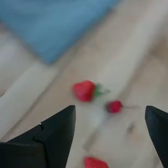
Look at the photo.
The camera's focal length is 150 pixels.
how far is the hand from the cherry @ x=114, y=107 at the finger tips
0.118m
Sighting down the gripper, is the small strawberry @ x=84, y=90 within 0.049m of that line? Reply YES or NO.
YES
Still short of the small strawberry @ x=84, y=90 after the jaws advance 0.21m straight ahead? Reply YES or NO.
NO
